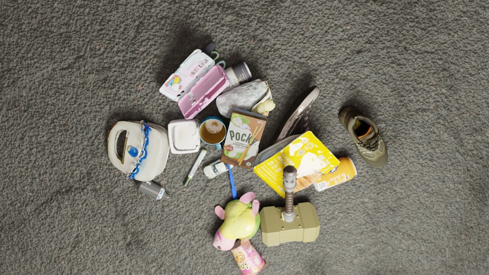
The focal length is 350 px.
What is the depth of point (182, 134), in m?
1.090
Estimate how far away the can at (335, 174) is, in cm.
116.8
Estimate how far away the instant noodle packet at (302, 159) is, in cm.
109.8
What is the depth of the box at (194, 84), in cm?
107.0
